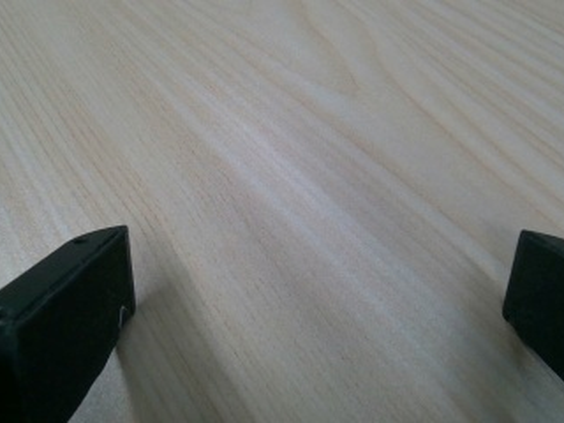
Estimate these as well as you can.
Given pixel (124, 333) and the tabletop near (304, 177), return the one farther from the camera. Tell me briefly.
Probably the tabletop near (304, 177).
Is pixel (252, 173) less than 23 cm out from the lens?
Yes.
Which is closer: pixel (272, 141), pixel (110, 312)? Tell me briefly.
The nearer one is pixel (110, 312).
Pixel (249, 259) — depth? Tell me briefly.
Looks like 10.3 cm.
